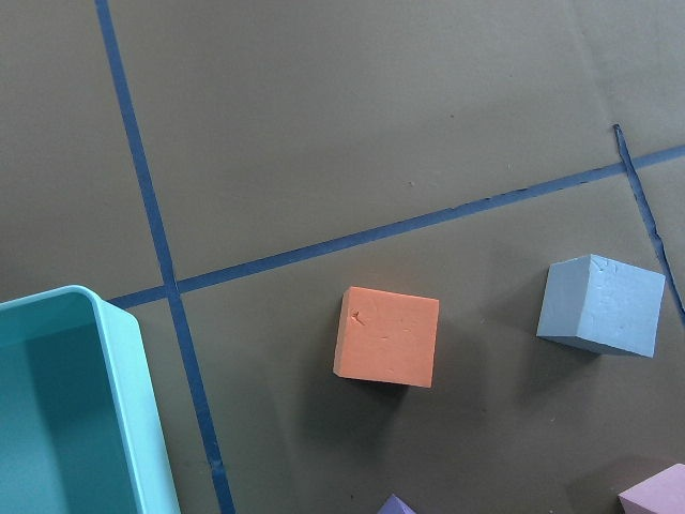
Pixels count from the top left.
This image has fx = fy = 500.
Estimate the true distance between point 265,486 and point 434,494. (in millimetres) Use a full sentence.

The real-world distance between point 265,486 and point 434,494 is approximately 128 millimetres.

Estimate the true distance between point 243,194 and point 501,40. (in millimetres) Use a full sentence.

The real-world distance between point 243,194 and point 501,40 is approximately 270 millimetres.

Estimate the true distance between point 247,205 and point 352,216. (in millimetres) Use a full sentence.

The real-world distance between point 247,205 and point 352,216 is approximately 85 millimetres.

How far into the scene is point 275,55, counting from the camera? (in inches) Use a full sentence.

The camera sees point 275,55 at a depth of 16.6 inches.

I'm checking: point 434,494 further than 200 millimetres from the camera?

Yes

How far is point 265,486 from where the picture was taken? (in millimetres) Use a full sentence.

From the lens, point 265,486 is about 368 millimetres away.

